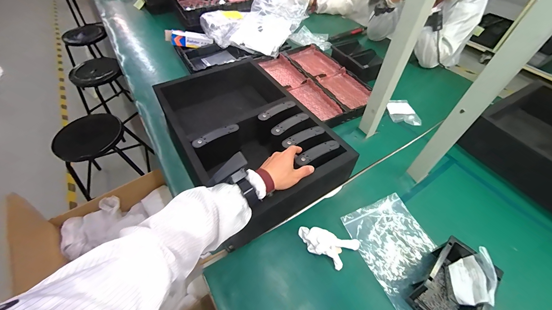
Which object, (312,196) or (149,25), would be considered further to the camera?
(149,25)

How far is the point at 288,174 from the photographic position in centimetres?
48.5

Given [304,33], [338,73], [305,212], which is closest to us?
[305,212]

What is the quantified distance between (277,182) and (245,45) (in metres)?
0.83

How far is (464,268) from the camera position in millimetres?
494

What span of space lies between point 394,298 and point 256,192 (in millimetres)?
373

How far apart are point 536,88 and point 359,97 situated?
1.833ft

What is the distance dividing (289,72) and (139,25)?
113.4cm

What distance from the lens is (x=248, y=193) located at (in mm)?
435

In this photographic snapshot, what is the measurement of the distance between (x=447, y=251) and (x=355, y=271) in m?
0.19

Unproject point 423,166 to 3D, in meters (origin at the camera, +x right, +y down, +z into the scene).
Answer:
(0.385, 0.029, 0.608)

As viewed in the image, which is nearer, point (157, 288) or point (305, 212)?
point (157, 288)

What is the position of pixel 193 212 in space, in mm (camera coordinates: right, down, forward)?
(-138, 96, 388)

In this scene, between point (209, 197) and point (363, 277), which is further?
point (363, 277)

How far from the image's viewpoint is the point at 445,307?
0.48 meters

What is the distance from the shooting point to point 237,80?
0.85 meters

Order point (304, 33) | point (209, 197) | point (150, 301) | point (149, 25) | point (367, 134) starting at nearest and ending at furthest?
point (150, 301) < point (209, 197) < point (367, 134) < point (304, 33) < point (149, 25)

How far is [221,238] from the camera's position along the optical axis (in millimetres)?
418

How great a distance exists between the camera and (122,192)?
1075 mm

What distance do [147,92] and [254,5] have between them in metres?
0.67

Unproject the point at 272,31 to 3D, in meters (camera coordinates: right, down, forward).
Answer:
(-0.018, -0.589, 1.109)

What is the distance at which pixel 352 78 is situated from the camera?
97.8cm

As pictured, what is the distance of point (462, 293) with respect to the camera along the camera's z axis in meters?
0.47
